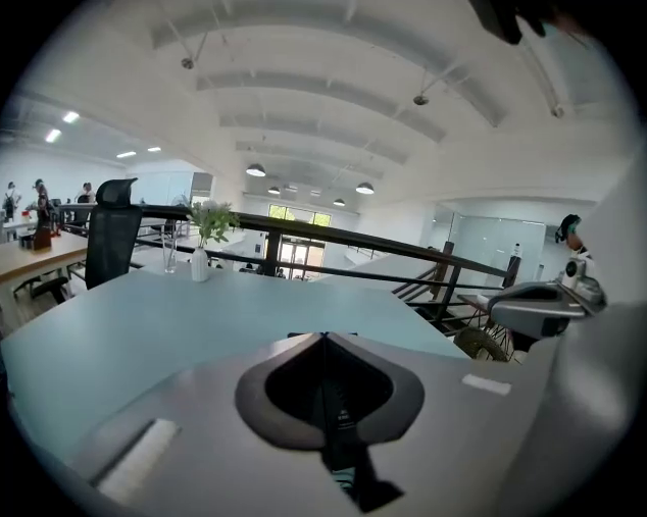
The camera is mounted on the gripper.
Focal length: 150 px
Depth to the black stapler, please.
No black stapler in this image
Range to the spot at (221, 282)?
1.7 feet
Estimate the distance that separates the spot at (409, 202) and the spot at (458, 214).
5.3 feet
